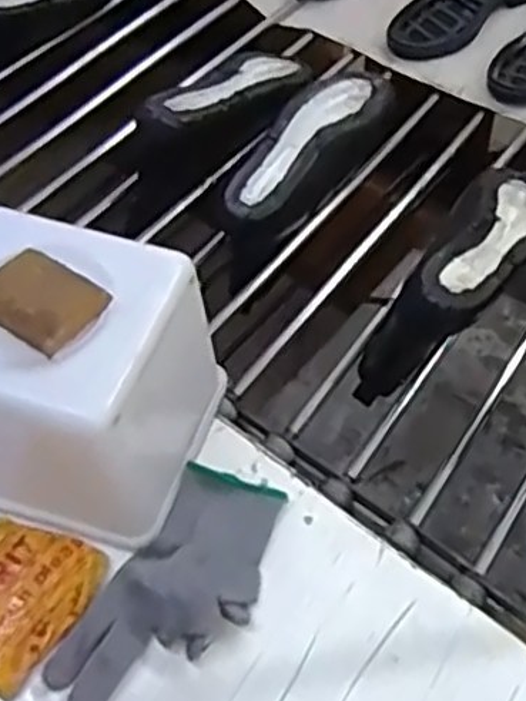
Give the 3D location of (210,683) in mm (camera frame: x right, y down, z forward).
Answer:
(-29, 199, 563)

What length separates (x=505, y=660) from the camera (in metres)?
0.550

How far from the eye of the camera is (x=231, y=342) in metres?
0.725

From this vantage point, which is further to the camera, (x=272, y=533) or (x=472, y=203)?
(x=472, y=203)

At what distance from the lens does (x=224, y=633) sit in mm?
575

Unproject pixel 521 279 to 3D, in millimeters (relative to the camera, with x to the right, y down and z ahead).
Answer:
(282, -76, 906)

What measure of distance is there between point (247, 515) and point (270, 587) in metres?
0.049

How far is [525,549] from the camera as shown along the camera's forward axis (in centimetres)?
77.9

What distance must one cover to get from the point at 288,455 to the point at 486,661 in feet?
0.674

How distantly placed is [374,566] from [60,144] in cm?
54.0

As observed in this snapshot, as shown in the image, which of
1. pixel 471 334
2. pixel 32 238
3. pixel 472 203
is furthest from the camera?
pixel 471 334

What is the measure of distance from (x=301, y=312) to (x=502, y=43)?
42.4 centimetres

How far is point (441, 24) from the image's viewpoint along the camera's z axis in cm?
93.6

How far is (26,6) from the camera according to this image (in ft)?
2.943

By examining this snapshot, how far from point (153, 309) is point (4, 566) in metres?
0.197

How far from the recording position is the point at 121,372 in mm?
498

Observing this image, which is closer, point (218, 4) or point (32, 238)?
point (32, 238)

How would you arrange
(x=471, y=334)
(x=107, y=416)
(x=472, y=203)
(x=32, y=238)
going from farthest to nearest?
1. (x=471, y=334)
2. (x=472, y=203)
3. (x=32, y=238)
4. (x=107, y=416)

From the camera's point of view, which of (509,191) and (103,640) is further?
(509,191)

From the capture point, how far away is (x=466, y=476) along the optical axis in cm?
82.1

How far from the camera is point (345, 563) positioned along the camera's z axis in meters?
0.591

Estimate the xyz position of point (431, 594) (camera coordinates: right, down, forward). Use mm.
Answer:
(111, 157, 576)

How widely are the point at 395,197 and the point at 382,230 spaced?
0.039m
